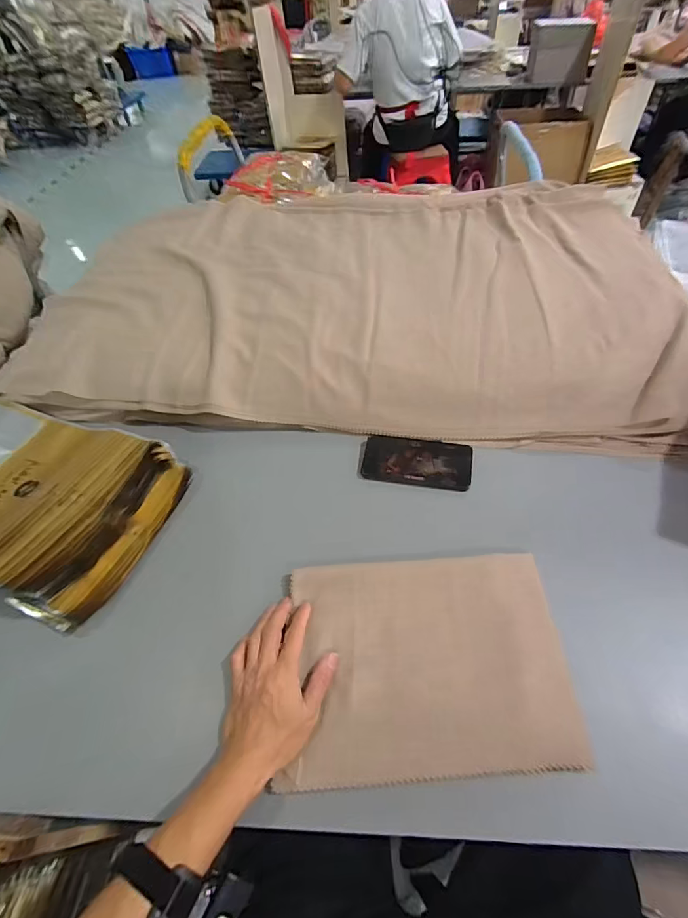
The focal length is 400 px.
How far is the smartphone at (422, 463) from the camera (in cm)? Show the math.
Opposite edges: (361, 456), (472, 469)
True size parallel to the image plane ≈ 17.3 cm
Apparent size = √((472 - 361)² + (469 - 456)²) = 112 px
Depth = focal length · true size / apparent size = 400 · 17.3 / 112 = 61.8 cm
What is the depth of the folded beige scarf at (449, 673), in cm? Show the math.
Opposite edges: (285, 767), (591, 767)
True size parallel to the image plane ≈ 33.9 cm
Apparent size = 591 - 285 = 306 px
Depth = focal length · true size / apparent size = 400 · 33.9 / 306 = 44.3 cm
